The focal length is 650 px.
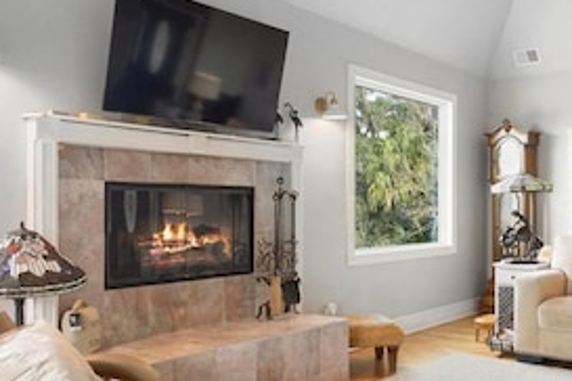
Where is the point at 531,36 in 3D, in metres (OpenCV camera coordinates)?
(2.51, -1.58, 6.39)

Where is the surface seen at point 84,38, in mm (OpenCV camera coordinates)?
(-1033, -799, 3785)

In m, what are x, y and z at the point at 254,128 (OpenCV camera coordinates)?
(-0.18, -0.41, 4.52)

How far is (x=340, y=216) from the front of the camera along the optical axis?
5254 mm

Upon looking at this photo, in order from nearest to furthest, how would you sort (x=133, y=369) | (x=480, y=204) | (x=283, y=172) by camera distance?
(x=133, y=369)
(x=283, y=172)
(x=480, y=204)

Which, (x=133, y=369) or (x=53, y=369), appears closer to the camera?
(x=53, y=369)

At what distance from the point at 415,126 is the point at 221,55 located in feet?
8.67

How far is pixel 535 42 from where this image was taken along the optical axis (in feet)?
21.0

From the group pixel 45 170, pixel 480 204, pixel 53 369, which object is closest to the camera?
pixel 53 369

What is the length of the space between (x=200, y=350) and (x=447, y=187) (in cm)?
374

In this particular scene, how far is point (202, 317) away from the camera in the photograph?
4.22 meters

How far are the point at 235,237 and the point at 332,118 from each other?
1291mm

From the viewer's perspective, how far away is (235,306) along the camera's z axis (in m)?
4.42

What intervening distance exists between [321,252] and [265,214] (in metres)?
0.68

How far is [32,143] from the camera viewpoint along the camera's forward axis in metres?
3.50

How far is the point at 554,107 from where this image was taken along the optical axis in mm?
6466

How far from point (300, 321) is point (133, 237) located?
1172mm

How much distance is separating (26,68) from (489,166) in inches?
191

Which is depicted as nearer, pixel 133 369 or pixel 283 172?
pixel 133 369

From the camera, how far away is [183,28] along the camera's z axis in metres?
4.02

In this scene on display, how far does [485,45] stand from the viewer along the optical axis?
6.57 meters

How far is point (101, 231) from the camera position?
147 inches
